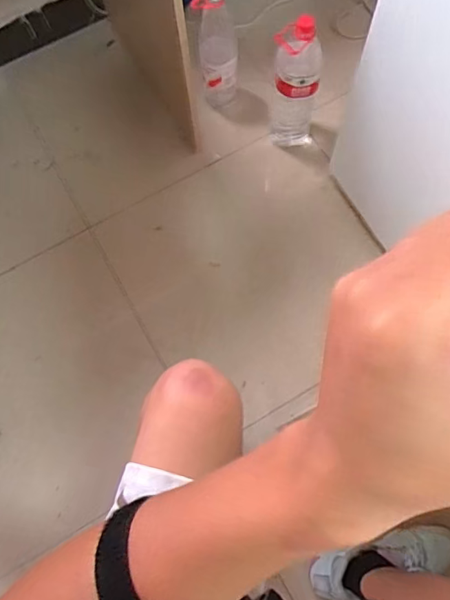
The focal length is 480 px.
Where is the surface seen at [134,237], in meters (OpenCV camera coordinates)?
(-0.220, -0.153, 1.161)

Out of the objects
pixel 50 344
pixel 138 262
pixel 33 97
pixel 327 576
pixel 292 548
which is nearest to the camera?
pixel 292 548

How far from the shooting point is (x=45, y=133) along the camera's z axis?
125.4 centimetres

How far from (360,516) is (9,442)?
988 millimetres

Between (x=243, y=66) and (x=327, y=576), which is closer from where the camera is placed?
(x=327, y=576)

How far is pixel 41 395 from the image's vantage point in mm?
1027

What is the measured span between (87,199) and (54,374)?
1.483 feet

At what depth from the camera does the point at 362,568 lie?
2.645ft

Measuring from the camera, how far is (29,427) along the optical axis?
3.308 feet

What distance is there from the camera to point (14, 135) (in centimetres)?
124.2

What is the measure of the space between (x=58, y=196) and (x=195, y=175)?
1.160ft

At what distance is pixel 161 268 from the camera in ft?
3.822

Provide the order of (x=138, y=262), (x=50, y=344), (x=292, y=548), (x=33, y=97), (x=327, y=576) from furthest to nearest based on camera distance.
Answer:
(x=33, y=97) → (x=138, y=262) → (x=50, y=344) → (x=327, y=576) → (x=292, y=548)

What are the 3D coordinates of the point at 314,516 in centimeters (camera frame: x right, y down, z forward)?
(3.3, 8.1, 17.8)

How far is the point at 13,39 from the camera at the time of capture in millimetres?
1310

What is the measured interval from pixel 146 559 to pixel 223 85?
117.0 centimetres

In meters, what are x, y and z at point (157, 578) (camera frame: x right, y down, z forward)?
(-0.030, 0.123, 0.212)

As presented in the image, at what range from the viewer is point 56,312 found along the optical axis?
1.067 meters

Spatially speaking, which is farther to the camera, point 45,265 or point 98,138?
point 98,138

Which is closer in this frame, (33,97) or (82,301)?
(82,301)

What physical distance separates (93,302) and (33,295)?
13.0cm

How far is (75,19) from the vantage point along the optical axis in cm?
135.1

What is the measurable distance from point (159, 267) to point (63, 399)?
0.374m
